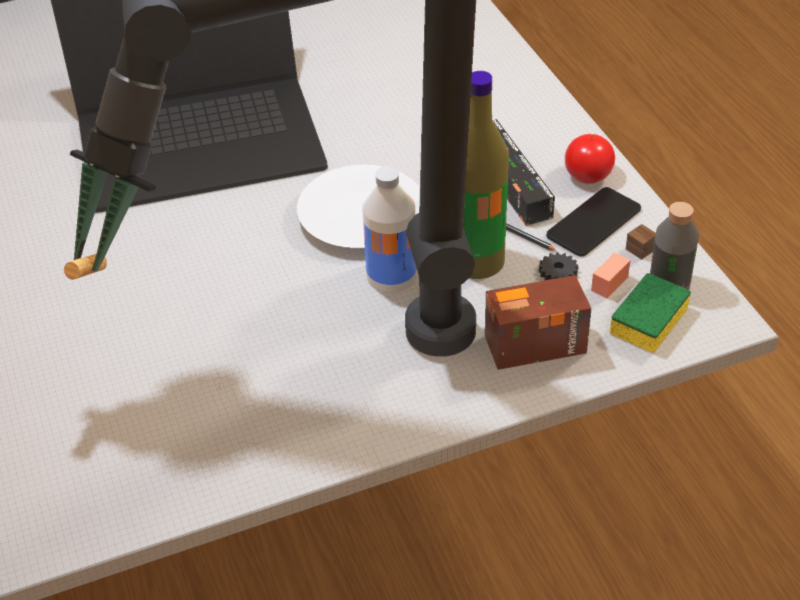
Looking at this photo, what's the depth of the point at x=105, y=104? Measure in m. Roughly 1.42 metres.
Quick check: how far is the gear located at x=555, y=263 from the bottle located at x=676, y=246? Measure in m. They're about 0.18 metres apart.
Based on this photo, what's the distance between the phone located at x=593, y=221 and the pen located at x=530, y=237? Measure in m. Just about 0.10 metres.
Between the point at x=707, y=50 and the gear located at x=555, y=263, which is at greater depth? The point at x=707, y=50 is more distant.
